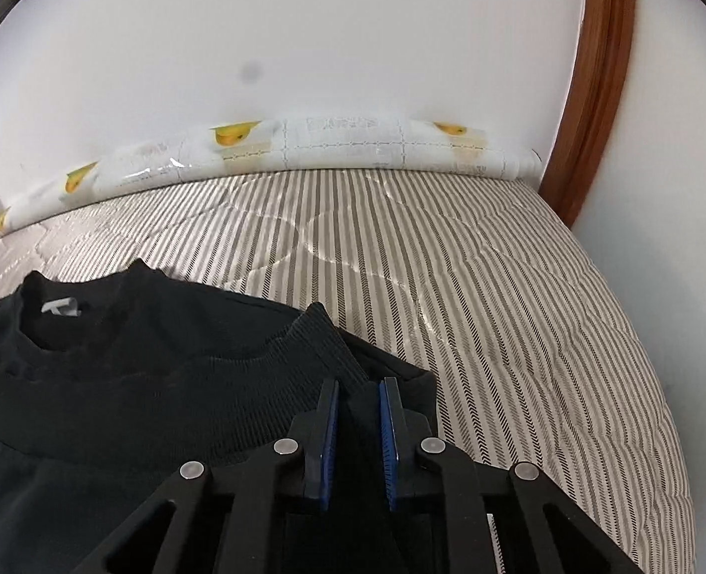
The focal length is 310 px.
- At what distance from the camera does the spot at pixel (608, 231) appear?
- I'd say 293 millimeters.
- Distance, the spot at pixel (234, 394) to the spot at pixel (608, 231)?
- Somewhere around 435 millimeters.
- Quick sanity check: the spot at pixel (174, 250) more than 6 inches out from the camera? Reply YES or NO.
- YES.
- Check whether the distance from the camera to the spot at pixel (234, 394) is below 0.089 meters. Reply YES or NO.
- NO.
